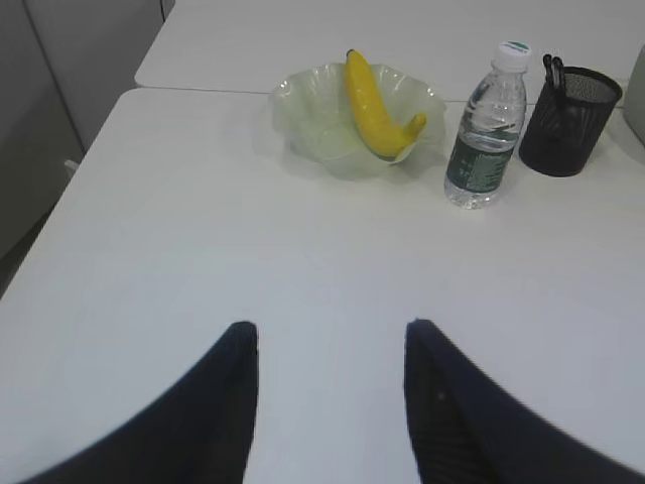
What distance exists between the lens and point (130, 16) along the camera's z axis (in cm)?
119.7

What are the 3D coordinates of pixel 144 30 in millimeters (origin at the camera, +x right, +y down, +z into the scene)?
(-436, -476, 1222)

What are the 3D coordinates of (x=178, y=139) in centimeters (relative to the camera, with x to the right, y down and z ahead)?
(-18.2, -10.8, 62.6)

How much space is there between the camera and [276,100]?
23.96 inches

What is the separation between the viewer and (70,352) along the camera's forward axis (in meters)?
0.412

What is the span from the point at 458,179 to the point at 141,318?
348 millimetres

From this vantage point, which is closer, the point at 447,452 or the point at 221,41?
the point at 447,452

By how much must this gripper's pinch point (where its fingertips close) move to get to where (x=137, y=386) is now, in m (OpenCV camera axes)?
(-0.148, 0.095, 0.273)

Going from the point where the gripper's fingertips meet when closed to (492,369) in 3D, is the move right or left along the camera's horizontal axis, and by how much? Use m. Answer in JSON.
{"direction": "right", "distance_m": 0.140}

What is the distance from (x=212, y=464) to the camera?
0.262 feet

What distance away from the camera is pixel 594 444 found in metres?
0.378

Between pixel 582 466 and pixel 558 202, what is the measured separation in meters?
0.568

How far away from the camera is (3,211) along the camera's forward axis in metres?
1.227

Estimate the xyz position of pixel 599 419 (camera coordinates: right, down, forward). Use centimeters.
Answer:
(21.6, 15.2, 39.1)

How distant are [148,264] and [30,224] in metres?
1.043

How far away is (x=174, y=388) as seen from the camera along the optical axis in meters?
0.088

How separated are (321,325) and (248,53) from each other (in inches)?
20.55

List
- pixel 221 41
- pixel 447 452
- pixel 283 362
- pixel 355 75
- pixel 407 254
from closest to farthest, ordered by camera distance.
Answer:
1. pixel 447 452
2. pixel 283 362
3. pixel 407 254
4. pixel 355 75
5. pixel 221 41

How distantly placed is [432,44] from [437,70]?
0.282ft

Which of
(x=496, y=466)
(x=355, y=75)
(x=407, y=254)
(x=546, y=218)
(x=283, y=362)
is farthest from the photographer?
(x=355, y=75)

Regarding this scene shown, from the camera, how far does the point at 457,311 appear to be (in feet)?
1.506

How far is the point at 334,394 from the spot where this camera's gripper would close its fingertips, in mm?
293

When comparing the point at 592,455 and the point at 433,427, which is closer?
the point at 592,455

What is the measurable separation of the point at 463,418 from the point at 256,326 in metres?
0.374

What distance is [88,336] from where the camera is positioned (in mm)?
423

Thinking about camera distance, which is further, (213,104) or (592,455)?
(213,104)

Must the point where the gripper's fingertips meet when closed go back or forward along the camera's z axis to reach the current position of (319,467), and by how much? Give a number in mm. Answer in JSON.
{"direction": "forward", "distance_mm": 236}
